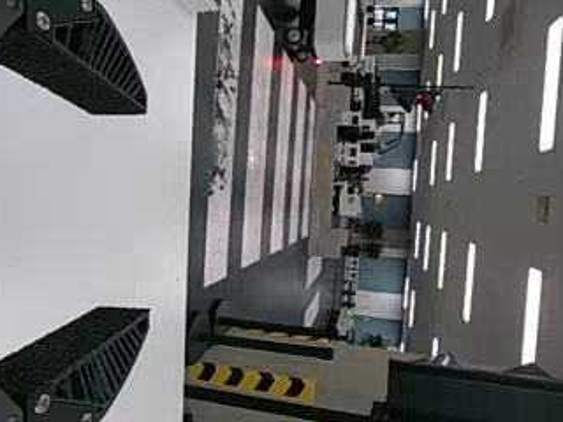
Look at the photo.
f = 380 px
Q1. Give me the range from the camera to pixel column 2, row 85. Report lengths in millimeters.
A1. Depth: 322 mm.

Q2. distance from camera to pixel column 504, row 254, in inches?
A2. Roughly 181.5 in.

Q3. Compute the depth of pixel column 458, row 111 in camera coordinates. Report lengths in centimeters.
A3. That's 774.9 cm.

